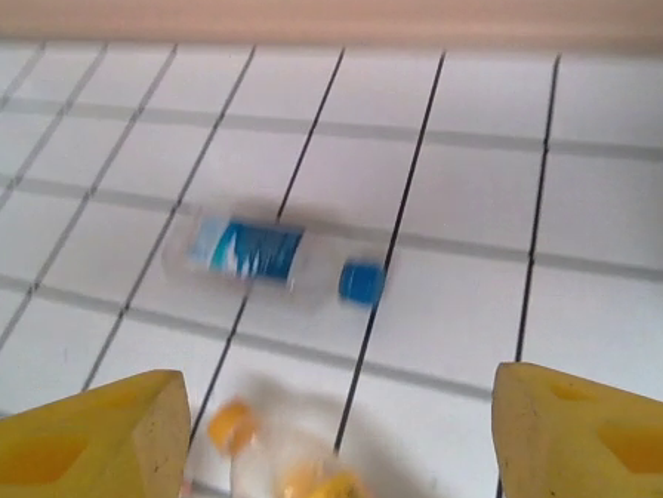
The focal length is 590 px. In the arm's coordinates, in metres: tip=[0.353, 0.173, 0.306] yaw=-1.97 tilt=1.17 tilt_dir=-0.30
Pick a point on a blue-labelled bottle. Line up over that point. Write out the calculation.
Blue-labelled bottle: pixel (259, 254)
Going straight down, the gripper lands: below the picture
Error right in the picture ≈ -0.105 m
Error up in the picture ≈ 0.187 m
Picture right, in the arm's axes = (cos(yaw), sin(yaw)) = (cos(-1.97), sin(-1.97)) = (-0.389, -0.921)
Picture up, in the arm's axes = (-sin(yaw), cos(yaw)) = (0.921, -0.389)
Move = error right * picture right + error up * picture up = -0.105 * (-0.389, -0.921) + 0.187 * (0.921, -0.389) = (0.213, 0.024) m
Goal = tip + move = (0.353, 0.173) + (0.213, 0.024) = (0.566, 0.197) m
Length of the move = sqrt(0.213^2 + 0.024^2) = 0.214 m
Already lined up (within 0.02 m)? 0.214 >= 0.02, so no
